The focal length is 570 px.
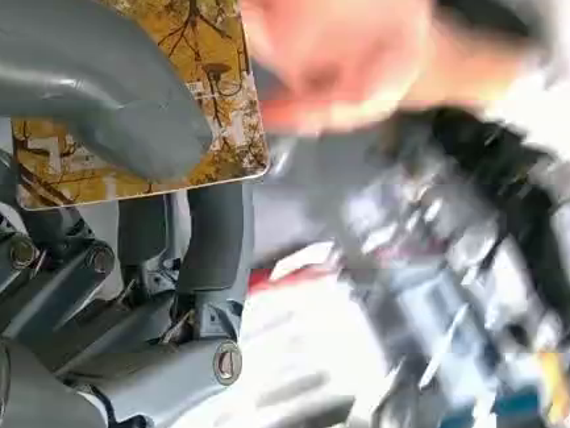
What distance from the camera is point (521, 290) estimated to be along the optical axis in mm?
1645

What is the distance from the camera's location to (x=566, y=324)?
1.70m

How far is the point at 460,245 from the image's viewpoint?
5.521 feet

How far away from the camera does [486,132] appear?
185.4cm

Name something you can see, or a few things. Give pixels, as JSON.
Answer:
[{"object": "card", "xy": [158, 29]}]

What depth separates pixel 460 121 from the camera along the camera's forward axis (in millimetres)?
1854

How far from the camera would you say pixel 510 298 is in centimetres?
164.4
